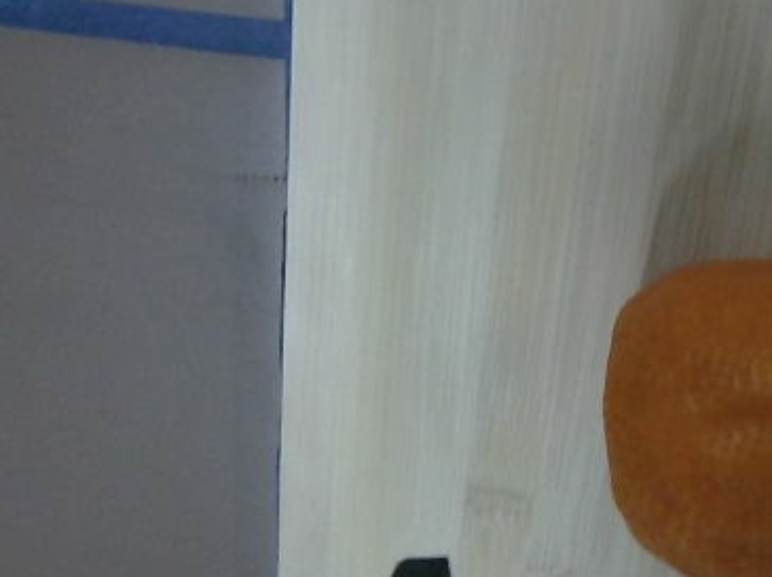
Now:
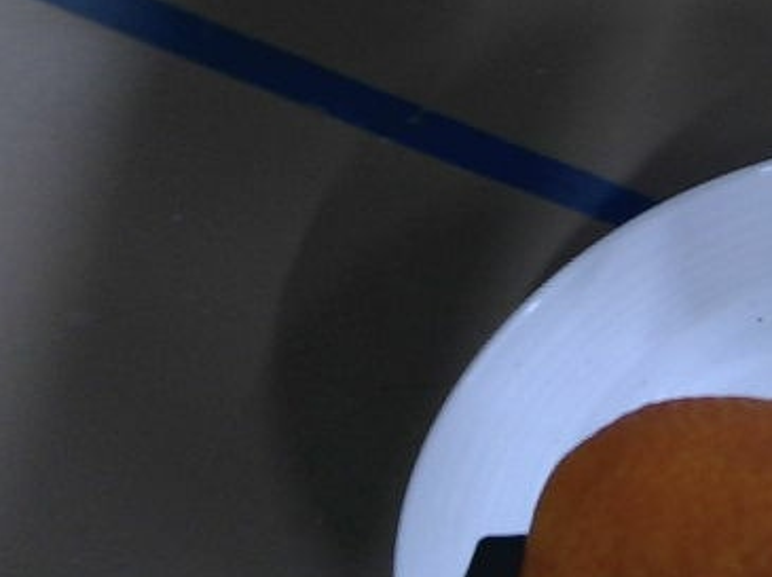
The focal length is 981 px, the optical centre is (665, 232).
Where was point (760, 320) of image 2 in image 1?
out of view
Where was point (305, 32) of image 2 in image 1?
out of view
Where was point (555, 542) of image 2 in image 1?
moved
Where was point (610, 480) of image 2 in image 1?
moved
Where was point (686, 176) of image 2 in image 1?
out of view
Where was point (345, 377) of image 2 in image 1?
out of view
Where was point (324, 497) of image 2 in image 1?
out of view
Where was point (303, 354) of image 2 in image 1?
out of view
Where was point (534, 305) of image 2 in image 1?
out of view
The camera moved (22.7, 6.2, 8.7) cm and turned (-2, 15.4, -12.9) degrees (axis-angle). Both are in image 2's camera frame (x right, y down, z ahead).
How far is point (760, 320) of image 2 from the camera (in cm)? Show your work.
Same point in image 1: out of view, so can't triangulate
Depth by eye: about 23.3 cm
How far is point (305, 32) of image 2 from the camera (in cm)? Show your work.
Same point in image 1: out of view, so can't triangulate
Depth by eye: about 21.2 cm
